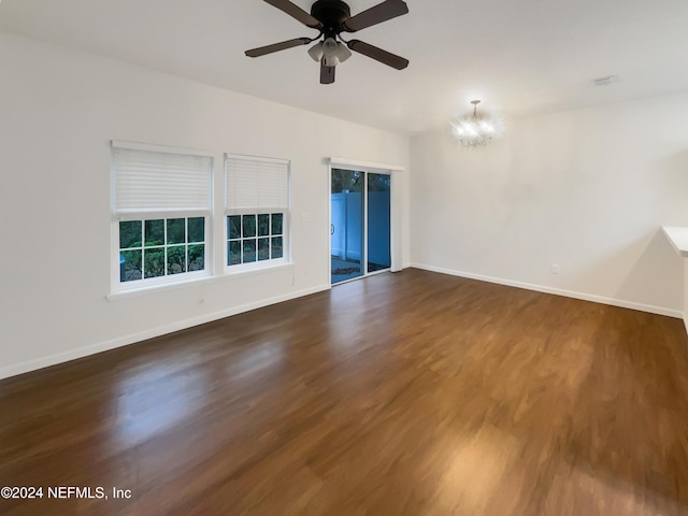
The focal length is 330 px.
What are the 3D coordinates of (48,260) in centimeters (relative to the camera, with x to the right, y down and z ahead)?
(-255, 2, 285)

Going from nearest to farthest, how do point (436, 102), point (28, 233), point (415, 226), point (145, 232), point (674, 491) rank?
1. point (674, 491)
2. point (28, 233)
3. point (145, 232)
4. point (436, 102)
5. point (415, 226)

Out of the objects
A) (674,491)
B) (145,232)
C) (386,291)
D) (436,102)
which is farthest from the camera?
(386,291)

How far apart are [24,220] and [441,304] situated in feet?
14.8

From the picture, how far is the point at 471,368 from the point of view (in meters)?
2.87

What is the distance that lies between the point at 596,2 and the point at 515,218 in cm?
357

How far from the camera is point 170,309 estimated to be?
3.63 meters

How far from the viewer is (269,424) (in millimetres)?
2146

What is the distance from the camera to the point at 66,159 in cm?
288

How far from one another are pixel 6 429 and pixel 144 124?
2.70 meters

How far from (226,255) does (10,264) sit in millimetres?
1918

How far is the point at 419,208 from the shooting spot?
6746 millimetres

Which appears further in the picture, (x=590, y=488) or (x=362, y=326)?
(x=362, y=326)

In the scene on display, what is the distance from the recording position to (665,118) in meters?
4.05

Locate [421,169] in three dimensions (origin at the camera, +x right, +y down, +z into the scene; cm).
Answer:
(156, -178, 660)

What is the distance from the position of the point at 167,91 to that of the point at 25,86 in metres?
1.11

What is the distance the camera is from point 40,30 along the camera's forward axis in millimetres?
2572

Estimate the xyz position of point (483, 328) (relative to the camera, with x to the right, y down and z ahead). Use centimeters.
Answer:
(159, 80, 375)

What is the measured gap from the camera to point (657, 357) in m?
3.07

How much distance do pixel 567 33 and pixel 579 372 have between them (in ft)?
9.11

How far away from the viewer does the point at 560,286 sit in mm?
5066

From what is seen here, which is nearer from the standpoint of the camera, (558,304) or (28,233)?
(28,233)

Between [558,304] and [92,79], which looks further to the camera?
[558,304]
